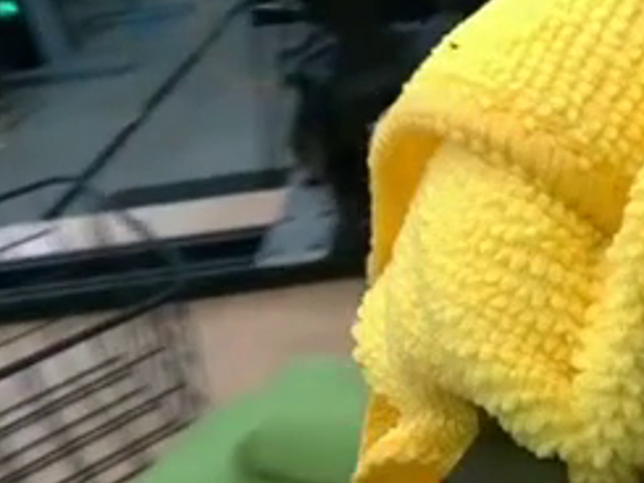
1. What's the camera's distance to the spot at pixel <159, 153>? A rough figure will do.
362 cm
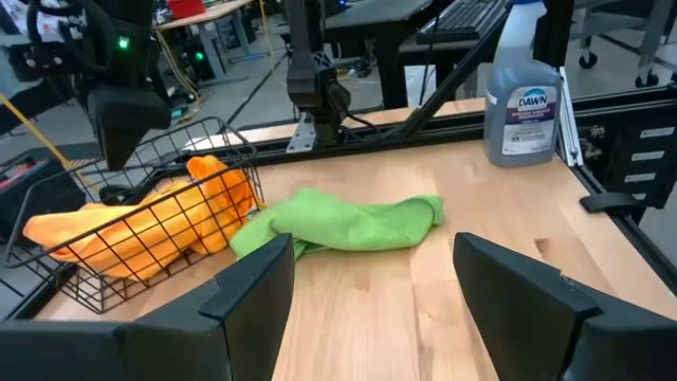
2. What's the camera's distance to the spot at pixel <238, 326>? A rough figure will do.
7 cm
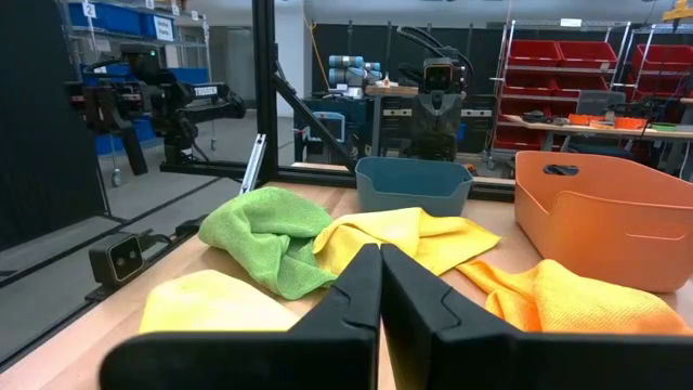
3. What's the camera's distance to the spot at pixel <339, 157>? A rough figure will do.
75 cm
